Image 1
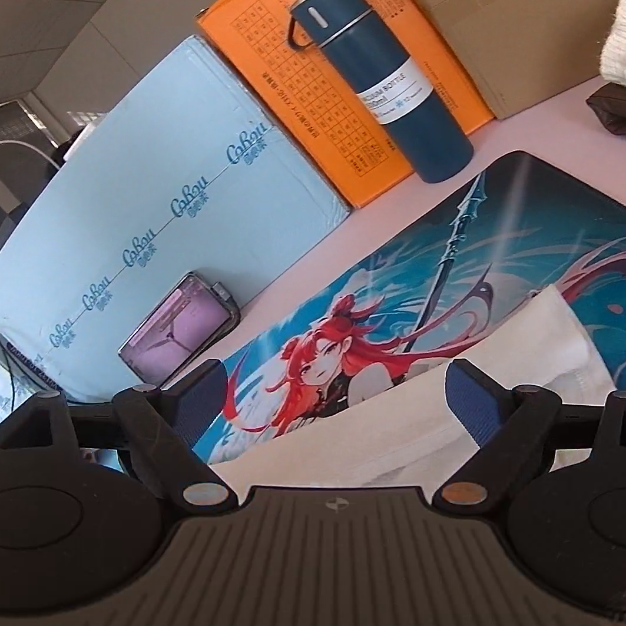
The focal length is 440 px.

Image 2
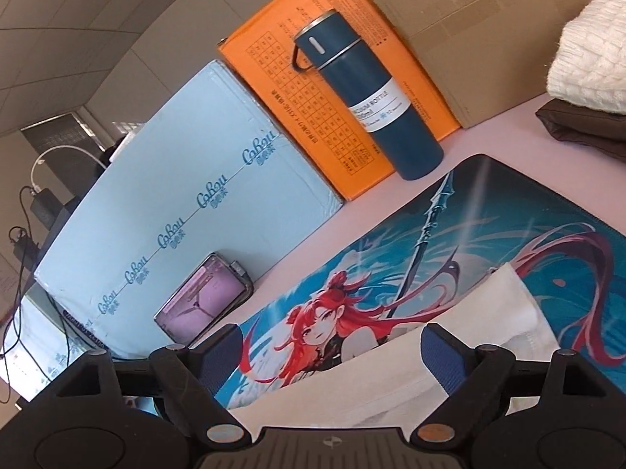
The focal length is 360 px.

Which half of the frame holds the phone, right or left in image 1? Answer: left
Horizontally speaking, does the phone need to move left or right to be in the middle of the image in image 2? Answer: right
